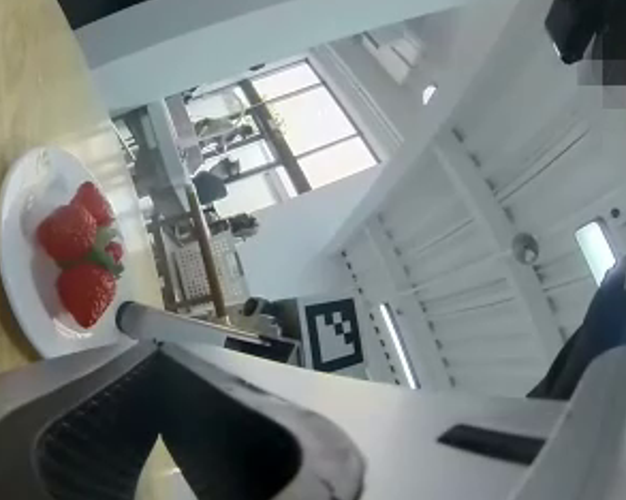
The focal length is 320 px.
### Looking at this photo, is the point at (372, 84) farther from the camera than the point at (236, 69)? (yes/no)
yes

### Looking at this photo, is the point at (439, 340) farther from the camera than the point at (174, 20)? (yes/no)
yes

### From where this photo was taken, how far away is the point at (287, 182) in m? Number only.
4.95

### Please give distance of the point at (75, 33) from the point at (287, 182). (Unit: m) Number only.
4.39

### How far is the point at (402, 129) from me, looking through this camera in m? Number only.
5.22

